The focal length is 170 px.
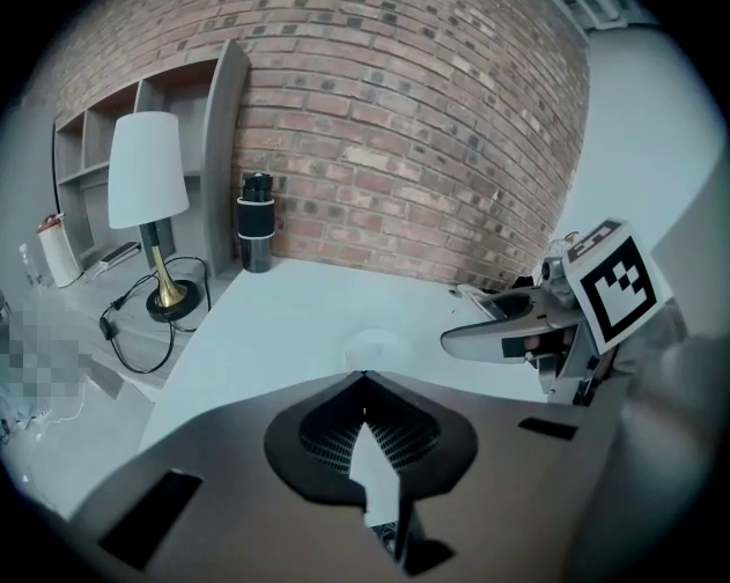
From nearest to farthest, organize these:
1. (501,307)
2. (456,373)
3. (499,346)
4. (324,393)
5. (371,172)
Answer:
(324,393)
(499,346)
(501,307)
(456,373)
(371,172)

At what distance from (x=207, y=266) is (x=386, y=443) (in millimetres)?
549

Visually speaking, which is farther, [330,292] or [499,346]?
[330,292]

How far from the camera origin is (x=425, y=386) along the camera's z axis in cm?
7.6

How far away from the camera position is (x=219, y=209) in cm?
34.5

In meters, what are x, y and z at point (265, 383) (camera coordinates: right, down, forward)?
(-0.145, 0.135, 0.218)

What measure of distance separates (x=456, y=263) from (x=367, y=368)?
1.841ft

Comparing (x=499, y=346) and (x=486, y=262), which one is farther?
(x=486, y=262)

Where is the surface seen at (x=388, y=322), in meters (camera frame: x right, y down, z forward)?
(0.055, 0.073, 0.407)

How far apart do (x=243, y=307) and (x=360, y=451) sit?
1.095ft

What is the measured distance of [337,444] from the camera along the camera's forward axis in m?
0.070

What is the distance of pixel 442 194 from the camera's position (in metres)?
0.485

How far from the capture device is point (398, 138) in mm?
378

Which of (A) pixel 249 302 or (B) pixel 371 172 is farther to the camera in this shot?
(B) pixel 371 172

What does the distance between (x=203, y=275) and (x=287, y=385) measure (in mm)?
406

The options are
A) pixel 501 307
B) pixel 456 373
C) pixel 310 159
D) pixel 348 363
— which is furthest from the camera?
pixel 310 159

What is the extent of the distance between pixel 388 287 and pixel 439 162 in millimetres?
416

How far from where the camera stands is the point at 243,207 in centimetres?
31.9

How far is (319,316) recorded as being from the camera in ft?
1.198

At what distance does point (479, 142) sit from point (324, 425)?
2.378 feet

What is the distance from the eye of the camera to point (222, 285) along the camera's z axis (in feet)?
1.242

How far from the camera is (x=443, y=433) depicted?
1.66 inches

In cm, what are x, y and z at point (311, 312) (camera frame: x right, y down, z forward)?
(-11.5, 4.7, 36.8)
